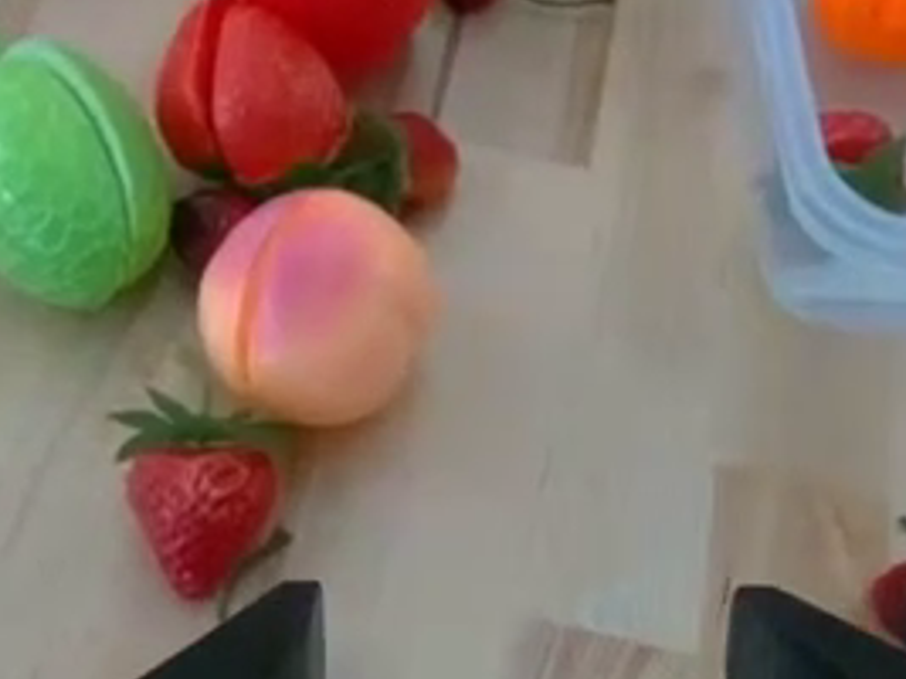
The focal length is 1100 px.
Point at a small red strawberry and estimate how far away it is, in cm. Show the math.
Location: (432, 154)
Edges: (425, 118), (432, 209)
Apparent size = sqrt((432 - 425)^2 + (209 - 118)^2) = 91 px
Physical size: about 2.4 cm
Distance from the camera = focal length * physical size / apparent size = 1100 * 2.4 / 91 = 29.0 cm
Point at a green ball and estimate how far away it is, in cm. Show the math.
Location: (49, 157)
Edges: (0, 274), (109, 75)
Apparent size = sqrt((109 - 0)^2 + (274 - 75)^2) = 227 px
Physical size: about 5.3 cm
Distance from the camera = focal length * physical size / apparent size = 1100 * 5.3 / 227 = 25.7 cm
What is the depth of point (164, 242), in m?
0.263
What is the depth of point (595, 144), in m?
0.309
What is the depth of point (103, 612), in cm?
24.6
